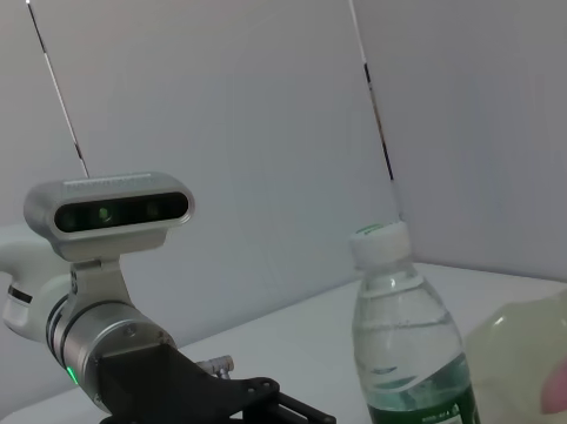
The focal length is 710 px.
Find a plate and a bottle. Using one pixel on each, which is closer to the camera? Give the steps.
Plate: pixel (527, 341), depth ≈ 53.8 cm
Bottle: pixel (421, 411), depth ≈ 38.3 cm
Comparison: 38.3 < 53.8
Closer: bottle
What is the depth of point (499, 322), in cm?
54.0
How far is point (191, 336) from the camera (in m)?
0.939
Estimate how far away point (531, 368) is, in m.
0.527
